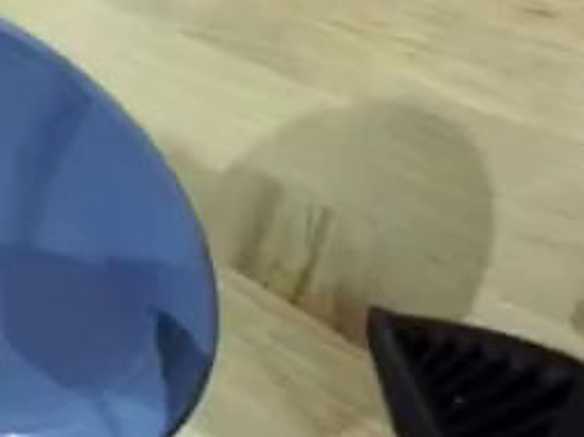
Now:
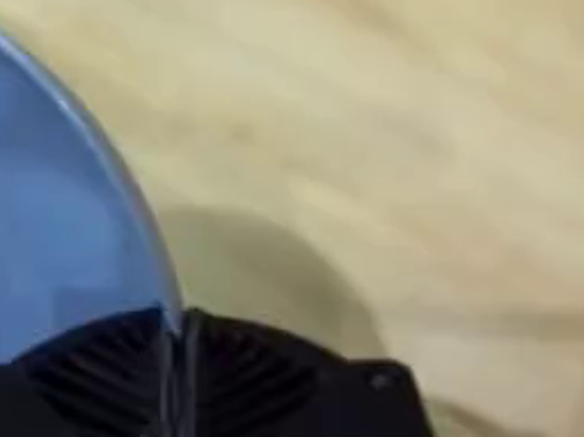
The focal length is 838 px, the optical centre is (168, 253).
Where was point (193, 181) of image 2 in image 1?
[482, 88]
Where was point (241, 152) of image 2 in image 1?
[545, 32]
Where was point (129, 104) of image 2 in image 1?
[375, 6]
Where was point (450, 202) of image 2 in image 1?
out of view
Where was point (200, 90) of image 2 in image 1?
out of view
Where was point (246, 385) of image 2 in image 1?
on the gripper
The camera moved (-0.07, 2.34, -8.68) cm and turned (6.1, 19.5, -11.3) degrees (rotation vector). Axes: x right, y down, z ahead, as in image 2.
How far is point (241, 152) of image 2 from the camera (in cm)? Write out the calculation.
Same point in image 1: (545, 32)
Lens distortion: small
Without the rotation = (545, 32) rotated by (-6.1, -19.5, 11.3) degrees = (258, 184)
Shift in y = 184 − 152 = 32 px
Pixels from centre = 184 − 253 = -69 px
Depth = (focal length × move down − pixels from centre × move ahead) / shift = (838 × 2.34 − (-69) × (-8.68)) / 32 = (1960.92 − 598.92) / 32 = 1362 / 32 = 42.6 cm
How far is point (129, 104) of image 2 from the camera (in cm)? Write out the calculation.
Same point in image 1: (375, 6)
Lens distortion: small
Without the rotation = (375, 6) rotated by (-6.1, -19.5, 11.3) degrees = (119, 122)
Shift in y = 122 − 104 = 18 px
Pixels from centre = 122 − 253 = -131 px
Depth = (focal length × move down − pixels from centre × move ahead) / shift = (838 × 2.34 − (-131) × (-8.68)) / 18 = (1960.92 − 1137.08) / 18 = 823.84 / 18 = 45.8 cm
